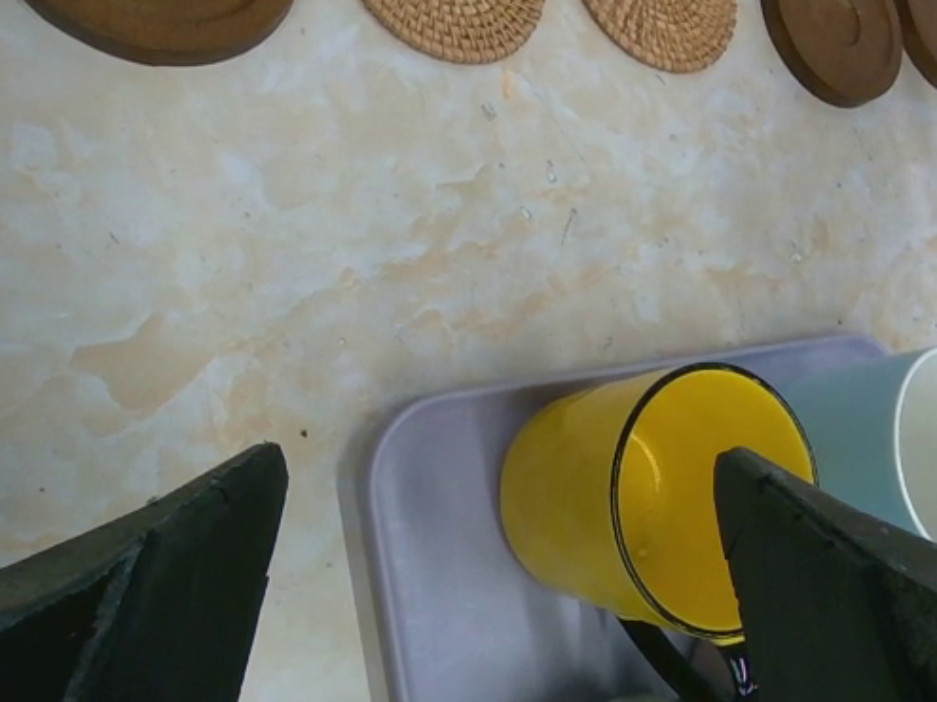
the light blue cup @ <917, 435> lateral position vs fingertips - right by 6.9 in
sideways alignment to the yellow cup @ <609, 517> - right by 1.3 in
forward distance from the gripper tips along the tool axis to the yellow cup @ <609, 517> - 1.0 in
